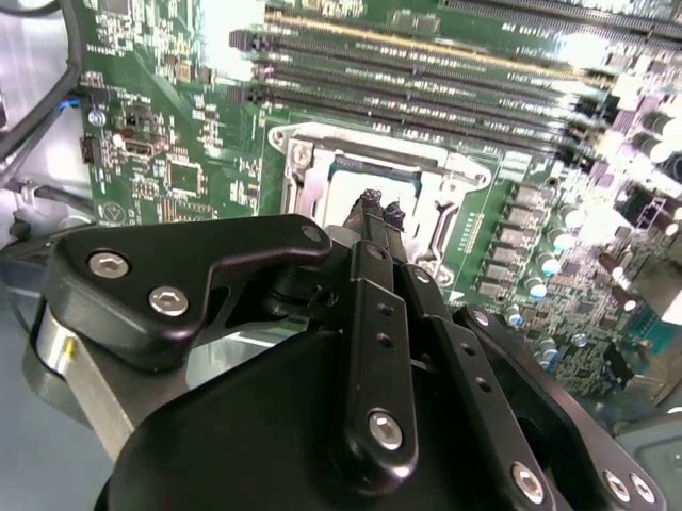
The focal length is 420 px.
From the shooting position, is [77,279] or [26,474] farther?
[26,474]

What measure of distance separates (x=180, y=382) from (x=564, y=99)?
0.17 metres

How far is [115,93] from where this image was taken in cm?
19.3

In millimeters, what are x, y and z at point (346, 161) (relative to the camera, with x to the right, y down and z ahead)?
(3, -41, 191)

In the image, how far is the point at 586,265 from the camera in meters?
0.21

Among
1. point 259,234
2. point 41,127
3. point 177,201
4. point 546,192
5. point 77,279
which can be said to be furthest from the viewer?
point 177,201

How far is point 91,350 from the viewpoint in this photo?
6.9 cm

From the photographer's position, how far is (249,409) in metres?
0.07

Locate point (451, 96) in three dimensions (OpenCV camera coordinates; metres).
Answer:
(0.046, -0.065, 0.175)

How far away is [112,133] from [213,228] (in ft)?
0.47

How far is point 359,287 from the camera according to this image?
3.77 inches

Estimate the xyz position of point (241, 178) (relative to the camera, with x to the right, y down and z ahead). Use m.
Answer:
(-0.048, -0.037, 0.206)

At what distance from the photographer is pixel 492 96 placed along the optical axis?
17.3 cm

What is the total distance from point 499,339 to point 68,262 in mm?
100

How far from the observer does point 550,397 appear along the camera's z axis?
96 millimetres

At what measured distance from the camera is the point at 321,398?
73 mm

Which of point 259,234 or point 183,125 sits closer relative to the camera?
point 259,234

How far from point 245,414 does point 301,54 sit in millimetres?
151

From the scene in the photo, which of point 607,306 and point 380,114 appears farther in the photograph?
point 607,306

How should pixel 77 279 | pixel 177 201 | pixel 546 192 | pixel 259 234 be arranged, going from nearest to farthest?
pixel 77 279
pixel 259 234
pixel 546 192
pixel 177 201

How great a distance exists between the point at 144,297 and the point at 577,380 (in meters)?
0.25

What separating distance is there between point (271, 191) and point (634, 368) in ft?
0.67

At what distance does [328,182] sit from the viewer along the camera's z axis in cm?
19.5
